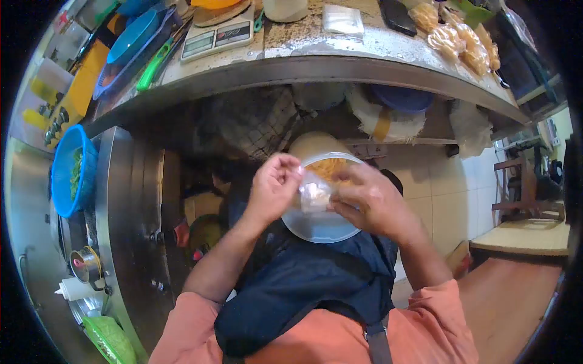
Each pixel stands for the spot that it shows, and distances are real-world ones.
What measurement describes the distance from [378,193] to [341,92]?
0.555 meters

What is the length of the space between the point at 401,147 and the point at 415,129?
0.466 meters

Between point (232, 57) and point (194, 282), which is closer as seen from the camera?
point (232, 57)

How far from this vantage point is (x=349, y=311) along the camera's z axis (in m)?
0.194

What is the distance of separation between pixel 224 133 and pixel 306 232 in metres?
0.412

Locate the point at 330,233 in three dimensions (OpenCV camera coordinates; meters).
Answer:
(0.100, 0.138, 0.473)

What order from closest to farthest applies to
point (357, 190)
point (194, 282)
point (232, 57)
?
1. point (357, 190)
2. point (232, 57)
3. point (194, 282)

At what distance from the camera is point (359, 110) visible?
57.5cm

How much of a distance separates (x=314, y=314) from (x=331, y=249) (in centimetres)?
24.0

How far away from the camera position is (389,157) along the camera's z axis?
3.162 ft

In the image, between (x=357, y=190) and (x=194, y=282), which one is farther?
(x=194, y=282)

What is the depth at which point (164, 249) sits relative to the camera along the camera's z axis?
44.5 centimetres

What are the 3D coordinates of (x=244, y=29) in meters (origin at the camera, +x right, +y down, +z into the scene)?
(-0.088, -0.279, 0.254)

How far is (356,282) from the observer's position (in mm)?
278

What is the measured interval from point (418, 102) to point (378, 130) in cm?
19.2

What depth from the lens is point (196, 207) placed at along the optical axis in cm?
101.4

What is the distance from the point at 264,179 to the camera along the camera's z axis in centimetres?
29.3

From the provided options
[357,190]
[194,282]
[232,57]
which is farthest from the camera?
[194,282]

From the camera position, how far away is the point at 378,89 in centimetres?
52.0

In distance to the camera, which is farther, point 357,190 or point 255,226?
point 255,226

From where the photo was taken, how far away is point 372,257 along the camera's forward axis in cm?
41.3

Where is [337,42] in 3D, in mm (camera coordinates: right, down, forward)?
(81, -248, 261)

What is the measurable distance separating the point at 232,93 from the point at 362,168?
516mm
